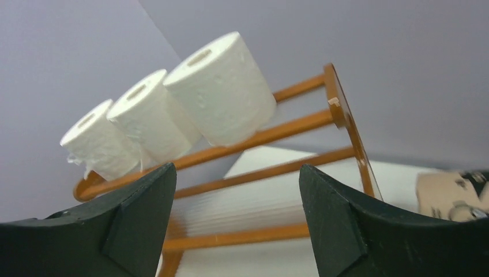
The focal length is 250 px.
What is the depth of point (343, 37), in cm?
40.5
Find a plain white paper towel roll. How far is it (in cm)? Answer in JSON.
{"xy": [99, 146], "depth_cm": 40.6}
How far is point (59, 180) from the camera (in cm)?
55.8
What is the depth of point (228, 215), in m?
0.634
